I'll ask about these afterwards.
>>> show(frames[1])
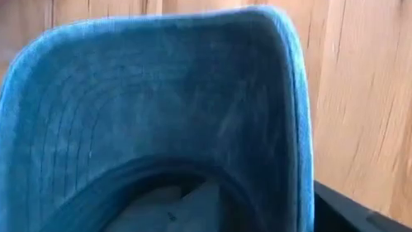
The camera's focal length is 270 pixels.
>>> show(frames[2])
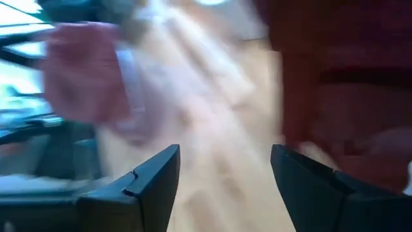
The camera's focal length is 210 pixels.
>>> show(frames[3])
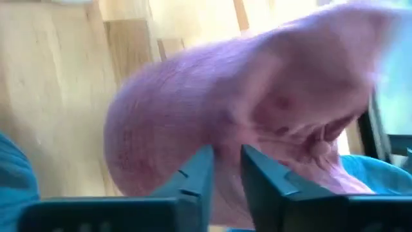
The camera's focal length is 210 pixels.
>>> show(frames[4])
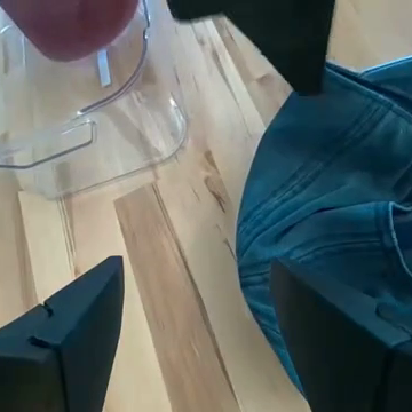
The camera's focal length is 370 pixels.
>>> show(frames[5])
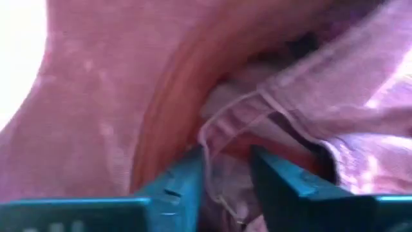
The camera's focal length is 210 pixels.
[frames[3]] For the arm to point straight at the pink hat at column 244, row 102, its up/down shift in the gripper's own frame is 0.03m up.
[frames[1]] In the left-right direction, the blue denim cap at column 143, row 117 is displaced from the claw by 0.06m left.
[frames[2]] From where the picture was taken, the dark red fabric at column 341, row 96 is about 0.18m away.
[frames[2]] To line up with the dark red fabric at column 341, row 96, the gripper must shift right.
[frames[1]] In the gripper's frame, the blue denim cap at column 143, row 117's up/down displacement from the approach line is 0.02m up.
